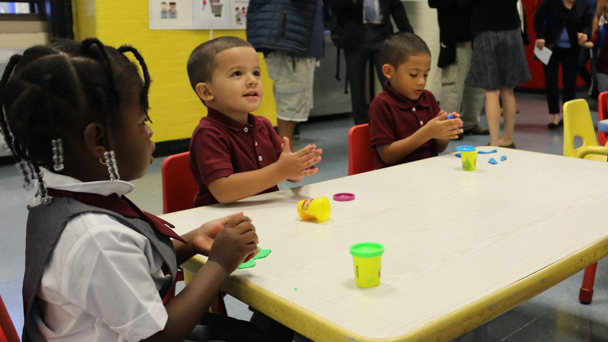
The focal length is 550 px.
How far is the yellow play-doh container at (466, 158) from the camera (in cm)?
182.3
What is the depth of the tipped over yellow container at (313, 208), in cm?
131.8
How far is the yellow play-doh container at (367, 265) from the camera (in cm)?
92.9
